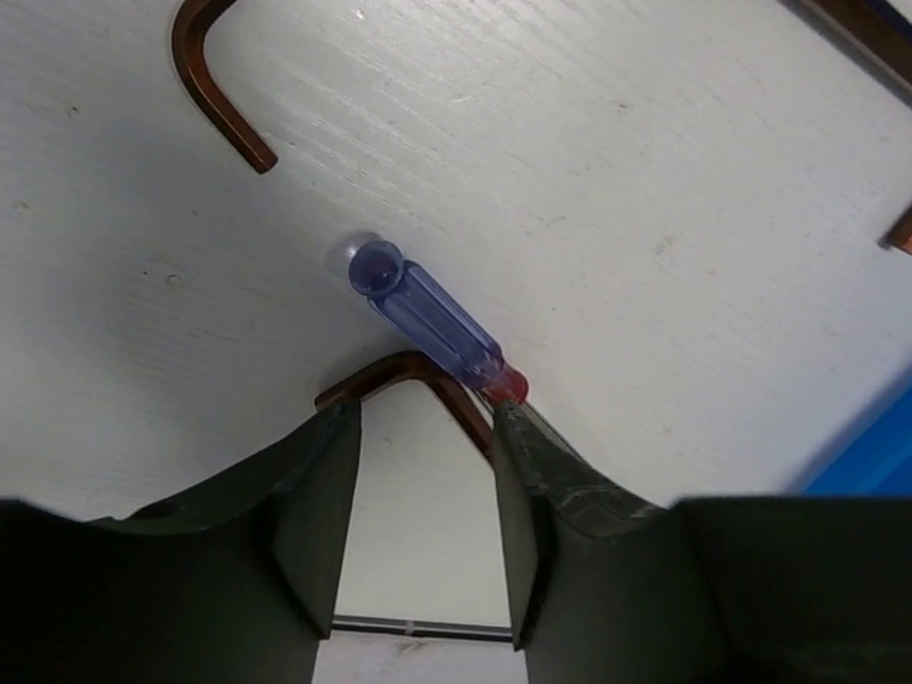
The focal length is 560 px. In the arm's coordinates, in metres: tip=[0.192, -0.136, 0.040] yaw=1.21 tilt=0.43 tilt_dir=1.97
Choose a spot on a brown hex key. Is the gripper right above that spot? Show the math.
Brown hex key: at (413, 374)
Where the gripper would land: (400, 354)
Offset right in the picture: about 0.004 m
Offset up in the picture: about -0.007 m
Picture right, in the arm's axes = (cos(yaw), sin(yaw)) = (cos(1.21), sin(1.21)) = (0.353, 0.936)
Picture up, in the arm's axes = (-sin(yaw), cos(yaw)) = (-0.936, 0.353)
Move = offset right * picture right + offset up * picture up = 0.004 * (0.353, 0.936) + (-0.007) * (-0.936, 0.353) = (0.008, 0.001) m
New position = tip + move = (0.192, -0.136) + (0.008, 0.001) = (0.200, -0.135) m
Length of the move = sqrt(0.008^2 + 0.001^2) = 0.008 m
Lined up (within 0.02 m)? 0.008 < 0.02, so yes
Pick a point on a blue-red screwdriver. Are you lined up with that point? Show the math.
Blue-red screwdriver: at (428, 328)
Where the gripper would land: (400, 354)
Offset right in the picture: about 0.008 m
Offset up in the picture: about 0.010 m
Picture right, in the arm's axes = (cos(yaw), sin(yaw)) = (cos(1.21), sin(1.21)) = (0.353, 0.936)
Picture up, in the arm's axes = (-sin(yaw), cos(yaw)) = (-0.936, 0.353)
Move = offset right * picture right + offset up * picture up = 0.008 * (0.353, 0.936) + 0.010 * (-0.936, 0.353) = (-0.007, 0.011) m
New position = tip + move = (0.192, -0.136) + (-0.007, 0.011) = (0.185, -0.125) m
Length of the move = sqrt((-0.007)^2 + 0.011^2) = 0.013 m
Lined up (within 0.02 m)? 0.013 < 0.02, so yes
